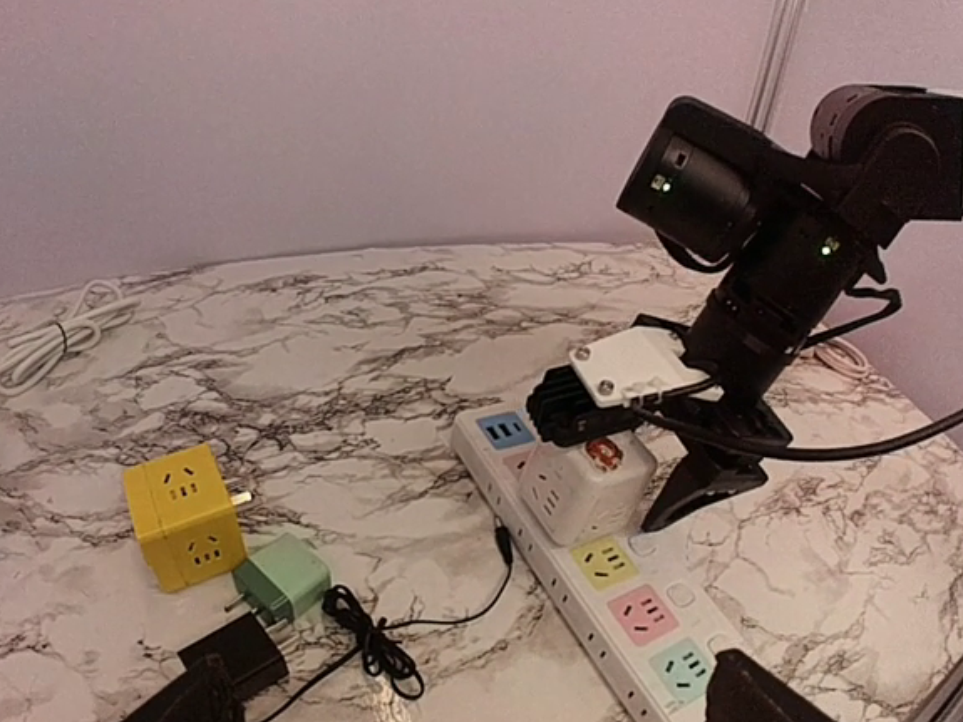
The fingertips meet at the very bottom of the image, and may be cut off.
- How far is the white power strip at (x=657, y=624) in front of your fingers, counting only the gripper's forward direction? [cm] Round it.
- About 15 cm.
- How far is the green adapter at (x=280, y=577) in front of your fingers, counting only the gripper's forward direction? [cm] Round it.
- About 16 cm.
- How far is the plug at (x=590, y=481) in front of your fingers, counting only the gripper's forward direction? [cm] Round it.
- About 19 cm.
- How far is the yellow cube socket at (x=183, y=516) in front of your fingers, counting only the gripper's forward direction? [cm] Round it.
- About 16 cm.
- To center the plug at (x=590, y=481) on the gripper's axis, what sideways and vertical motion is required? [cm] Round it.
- Right 6 cm, then down 8 cm.
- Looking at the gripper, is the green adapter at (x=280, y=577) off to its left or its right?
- Left.
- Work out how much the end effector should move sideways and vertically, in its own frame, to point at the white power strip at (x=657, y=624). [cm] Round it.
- Right 11 cm, then down 15 cm.
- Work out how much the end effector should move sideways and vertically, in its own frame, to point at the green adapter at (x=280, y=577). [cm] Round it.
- Left 11 cm, then down 13 cm.
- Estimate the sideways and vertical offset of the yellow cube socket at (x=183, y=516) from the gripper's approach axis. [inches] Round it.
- Left 6 in, then down 3 in.
